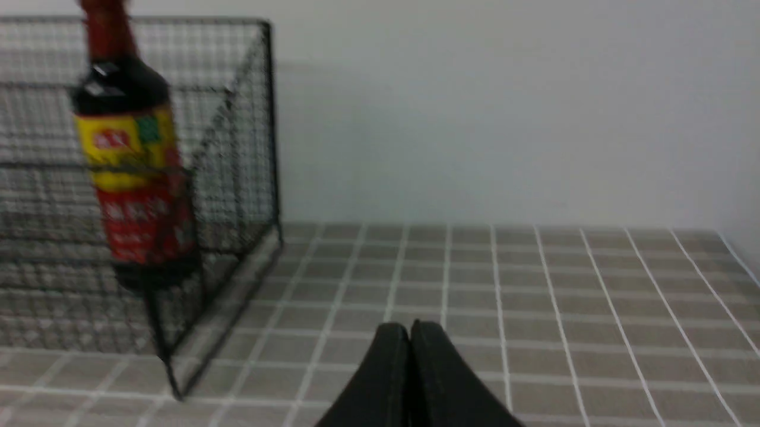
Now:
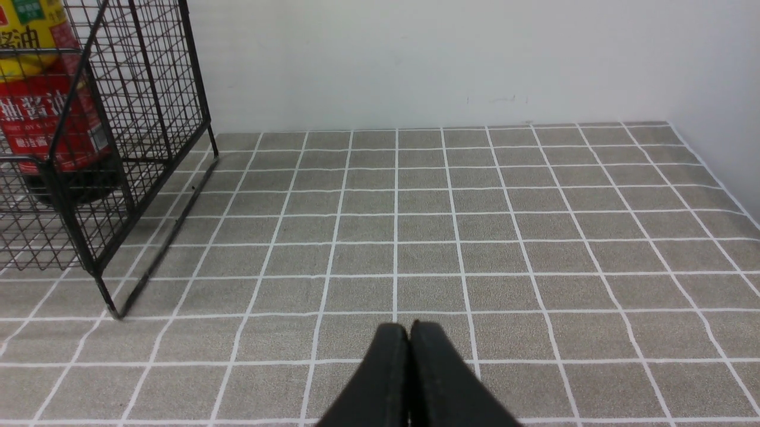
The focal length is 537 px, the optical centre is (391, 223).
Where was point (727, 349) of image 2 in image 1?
out of view
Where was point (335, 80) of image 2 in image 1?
[393, 178]
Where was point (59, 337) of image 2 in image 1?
[125, 414]
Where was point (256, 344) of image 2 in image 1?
out of view
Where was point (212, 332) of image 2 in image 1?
[264, 419]
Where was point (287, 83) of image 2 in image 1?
[349, 180]
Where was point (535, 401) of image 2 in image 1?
out of view
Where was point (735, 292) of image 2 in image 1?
out of view
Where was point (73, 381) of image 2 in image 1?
out of view
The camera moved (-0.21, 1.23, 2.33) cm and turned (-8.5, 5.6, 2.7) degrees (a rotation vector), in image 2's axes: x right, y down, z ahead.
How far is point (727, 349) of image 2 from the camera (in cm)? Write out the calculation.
Same point in image 1: out of view, so can't triangulate
Depth by eye ~ 33.1 cm
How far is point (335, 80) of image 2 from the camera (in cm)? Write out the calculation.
Same point in image 1: (393, 178)
Lens distortion: small
Corrected for the turn = (393, 178) rotated by (8.5, -5.6, -2.7) degrees = (336, 97)
Parallax in y = 97 - 80 = 17 px
Pixels from centre = 97 - 223 = -126 px
Depth = (focal length * move down - pixels from centre * move ahead) / parallax = (537 * 1.23 - (-126) * 2.33) / 17 = (660.51 - (-293.58)) / 17 = 954.09 / 17 = 56.1 cm
